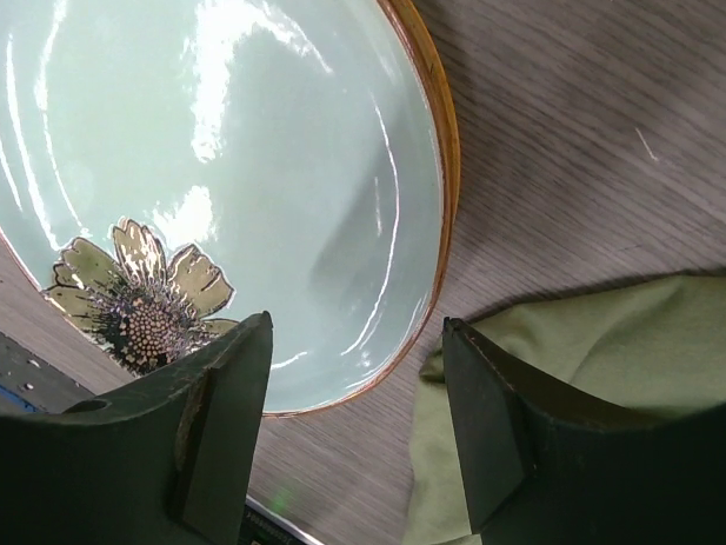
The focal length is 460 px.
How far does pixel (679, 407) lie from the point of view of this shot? About 6.4 inches
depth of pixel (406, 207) About 5.7 inches
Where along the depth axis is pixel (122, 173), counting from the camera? About 7.2 inches
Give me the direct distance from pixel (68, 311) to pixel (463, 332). About 7.3 inches
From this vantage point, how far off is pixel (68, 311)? About 8.3 inches
